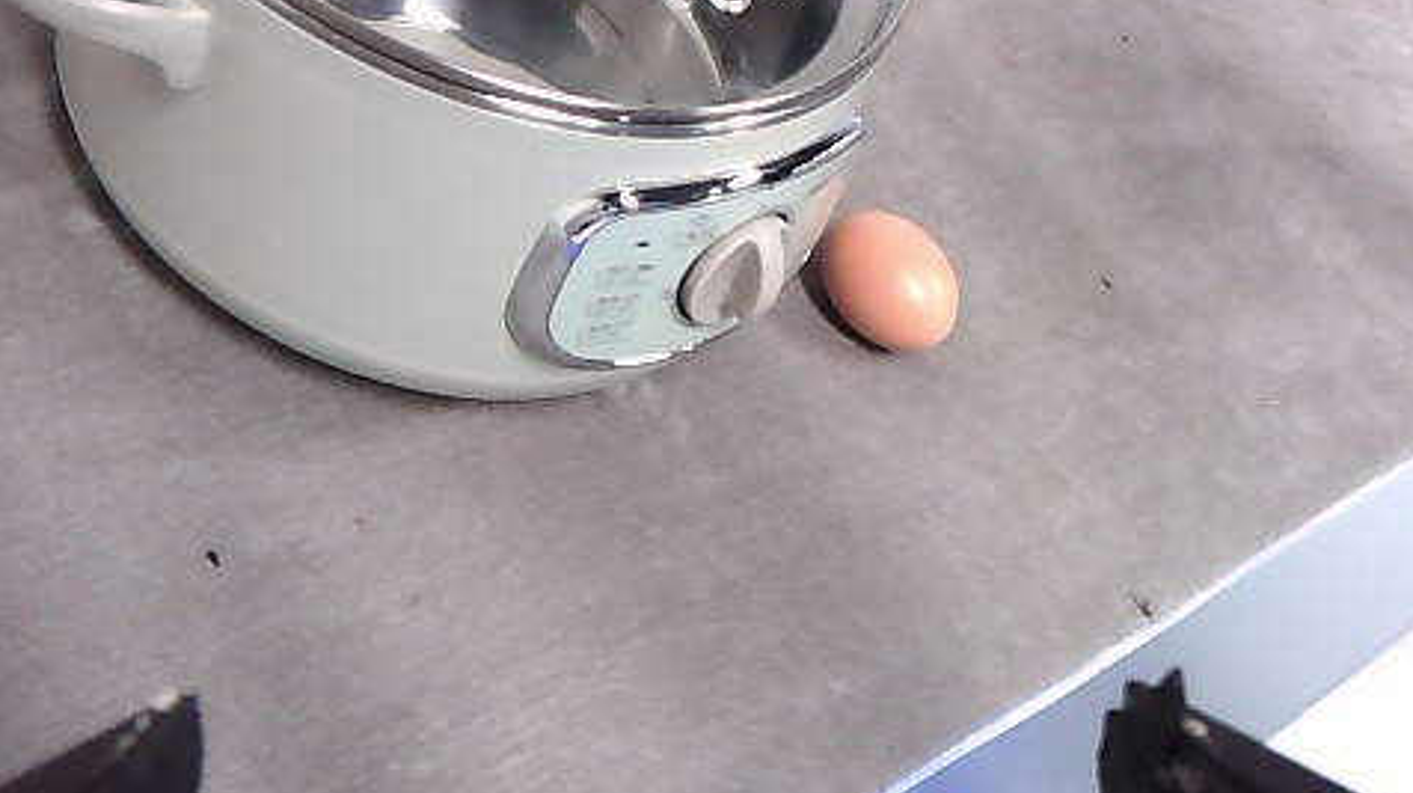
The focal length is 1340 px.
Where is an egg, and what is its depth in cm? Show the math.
Position in the image: (892, 283)
Edge pixels: (890, 212), (890, 348)
Apparent size = 348 - 212 = 136 px
Actual size ≈ 5.3 cm
Depth = focal length · actual size / apparent size = 1340 · 5.3 / 136 = 52.2 cm
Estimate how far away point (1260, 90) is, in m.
0.72
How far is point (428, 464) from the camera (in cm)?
42.3
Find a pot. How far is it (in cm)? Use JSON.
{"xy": [482, 28], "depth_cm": 48.3}
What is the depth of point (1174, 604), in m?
0.50
